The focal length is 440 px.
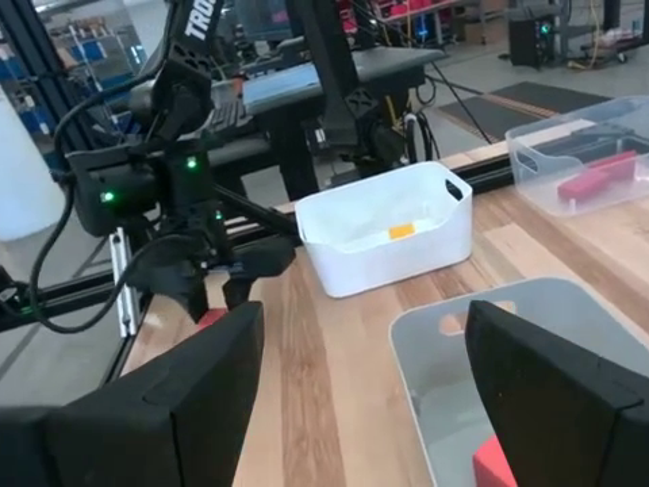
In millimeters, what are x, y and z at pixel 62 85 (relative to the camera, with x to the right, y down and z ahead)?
(-308, -185, 513)

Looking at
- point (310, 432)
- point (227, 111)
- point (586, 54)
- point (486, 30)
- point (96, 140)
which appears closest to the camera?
point (310, 432)

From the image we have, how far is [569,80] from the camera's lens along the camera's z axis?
3.73 m

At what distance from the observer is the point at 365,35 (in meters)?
1.37

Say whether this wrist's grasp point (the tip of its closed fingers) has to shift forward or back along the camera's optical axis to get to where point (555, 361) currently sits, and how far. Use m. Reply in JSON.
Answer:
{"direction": "back", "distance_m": 0.037}

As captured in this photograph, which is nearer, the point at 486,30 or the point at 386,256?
the point at 386,256

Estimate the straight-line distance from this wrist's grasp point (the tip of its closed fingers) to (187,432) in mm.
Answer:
56

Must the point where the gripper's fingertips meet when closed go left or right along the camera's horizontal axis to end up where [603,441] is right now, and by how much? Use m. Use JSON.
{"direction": "right", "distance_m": 0.028}

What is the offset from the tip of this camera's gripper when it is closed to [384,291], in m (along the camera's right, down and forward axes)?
(0.056, 0.035, 0.381)

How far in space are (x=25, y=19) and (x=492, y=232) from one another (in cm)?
58.6

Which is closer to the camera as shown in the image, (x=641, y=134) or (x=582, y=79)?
(x=641, y=134)

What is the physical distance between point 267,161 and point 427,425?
0.78 m

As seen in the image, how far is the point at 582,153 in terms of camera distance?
2.095 feet

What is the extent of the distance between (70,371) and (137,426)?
2.21m

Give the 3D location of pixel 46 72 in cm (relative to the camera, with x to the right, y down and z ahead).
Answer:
(-32.1, -19.7, 50.2)

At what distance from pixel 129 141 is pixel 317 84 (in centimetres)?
66.1

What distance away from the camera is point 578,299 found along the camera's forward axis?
0.988ft

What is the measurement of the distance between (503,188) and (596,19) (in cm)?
455.2

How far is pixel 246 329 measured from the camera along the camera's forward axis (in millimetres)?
90

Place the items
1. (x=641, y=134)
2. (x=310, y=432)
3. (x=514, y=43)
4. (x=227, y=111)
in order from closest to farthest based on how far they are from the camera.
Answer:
(x=310, y=432), (x=641, y=134), (x=227, y=111), (x=514, y=43)

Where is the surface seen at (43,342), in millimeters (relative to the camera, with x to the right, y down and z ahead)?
(-1405, 498, 2176)

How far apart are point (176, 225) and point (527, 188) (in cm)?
44.2

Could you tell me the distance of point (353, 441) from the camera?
1.091ft

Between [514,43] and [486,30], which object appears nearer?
[514,43]

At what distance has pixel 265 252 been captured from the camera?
436mm

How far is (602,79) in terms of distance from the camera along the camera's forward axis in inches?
139.42

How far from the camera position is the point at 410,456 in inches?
12.22
